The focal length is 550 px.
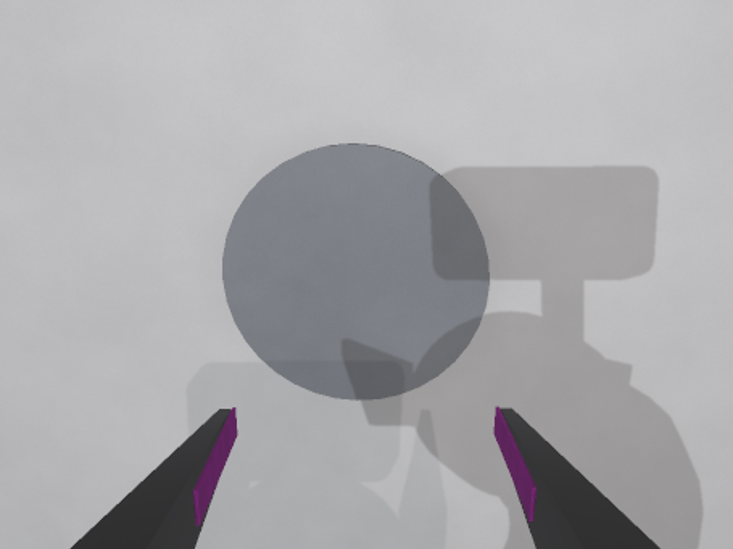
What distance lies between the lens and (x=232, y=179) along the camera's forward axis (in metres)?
0.212

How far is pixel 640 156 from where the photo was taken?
0.197 meters

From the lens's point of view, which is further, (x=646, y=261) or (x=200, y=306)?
(x=200, y=306)

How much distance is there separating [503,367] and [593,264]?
55mm

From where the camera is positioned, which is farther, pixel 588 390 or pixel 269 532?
pixel 269 532

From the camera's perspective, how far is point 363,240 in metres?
0.211

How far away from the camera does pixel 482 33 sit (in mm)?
189

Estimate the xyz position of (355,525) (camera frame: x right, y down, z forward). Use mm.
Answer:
(-5, 117, 255)

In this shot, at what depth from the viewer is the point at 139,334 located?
0.771ft

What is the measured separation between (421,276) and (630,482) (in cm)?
13.2

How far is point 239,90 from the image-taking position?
0.664ft

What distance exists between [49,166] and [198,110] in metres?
0.065

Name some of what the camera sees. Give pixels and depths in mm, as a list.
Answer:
- coaster [356, 271]: 214 mm

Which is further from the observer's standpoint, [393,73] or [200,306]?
[200,306]

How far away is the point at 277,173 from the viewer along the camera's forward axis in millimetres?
206

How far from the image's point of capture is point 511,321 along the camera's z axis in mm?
219

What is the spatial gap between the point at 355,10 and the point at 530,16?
60 mm

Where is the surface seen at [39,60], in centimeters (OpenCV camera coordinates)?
(-11.9, -7.8, 20.5)
